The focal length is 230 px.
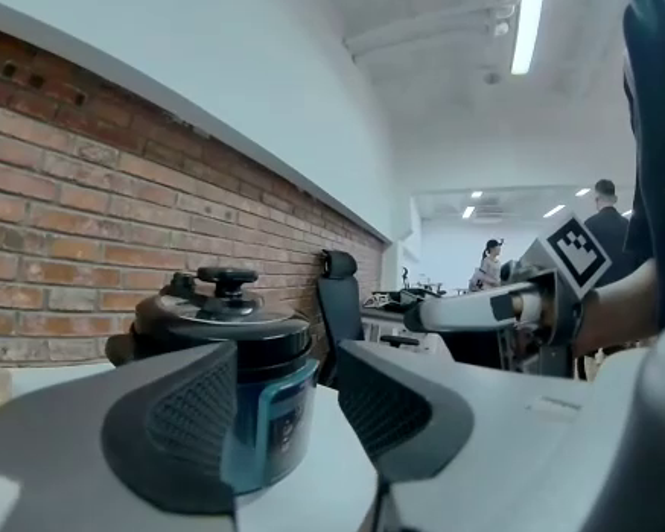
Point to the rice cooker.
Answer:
(219, 310)

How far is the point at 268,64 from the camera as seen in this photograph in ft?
2.08

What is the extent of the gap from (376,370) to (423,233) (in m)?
5.92

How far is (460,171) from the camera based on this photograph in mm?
2602

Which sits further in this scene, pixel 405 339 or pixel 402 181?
pixel 402 181

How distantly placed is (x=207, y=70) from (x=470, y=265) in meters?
5.76

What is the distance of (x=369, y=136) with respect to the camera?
1.85 metres

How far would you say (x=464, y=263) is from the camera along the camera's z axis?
5063mm

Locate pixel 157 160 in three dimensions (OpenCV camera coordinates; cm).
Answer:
(-47.0, -28.0, 46.7)

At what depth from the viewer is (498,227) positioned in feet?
15.38

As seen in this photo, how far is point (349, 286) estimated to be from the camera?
149.2cm

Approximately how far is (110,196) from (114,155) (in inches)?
4.18

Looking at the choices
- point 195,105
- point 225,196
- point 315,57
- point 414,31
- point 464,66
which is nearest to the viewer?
point 195,105

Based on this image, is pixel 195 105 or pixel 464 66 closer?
pixel 195 105

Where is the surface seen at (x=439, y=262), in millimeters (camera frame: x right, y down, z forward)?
(2511, -47, 5343)

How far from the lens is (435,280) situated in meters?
5.36

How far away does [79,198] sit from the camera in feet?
1.01

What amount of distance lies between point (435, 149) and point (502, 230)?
320.2 cm
